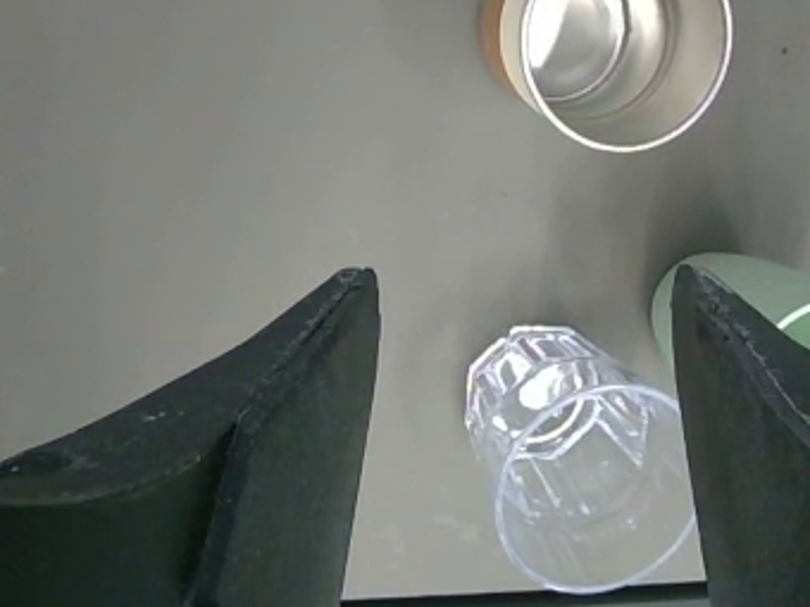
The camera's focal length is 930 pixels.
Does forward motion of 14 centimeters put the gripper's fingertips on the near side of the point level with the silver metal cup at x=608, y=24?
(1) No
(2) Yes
2
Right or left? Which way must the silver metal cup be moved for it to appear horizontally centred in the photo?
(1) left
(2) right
1
